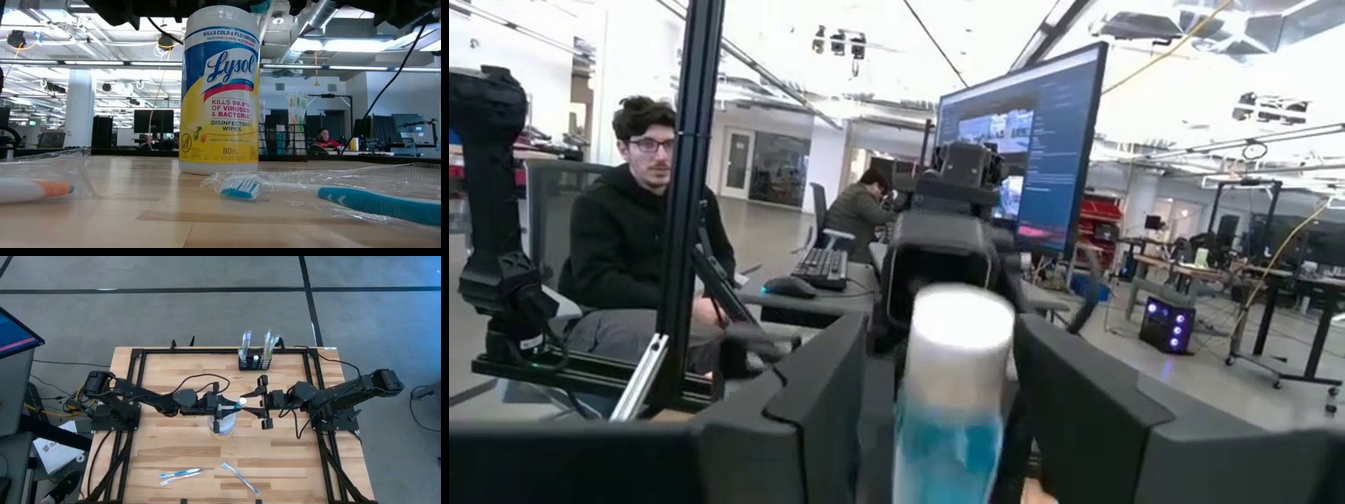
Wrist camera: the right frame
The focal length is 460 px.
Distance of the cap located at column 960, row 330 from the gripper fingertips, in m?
0.011 m

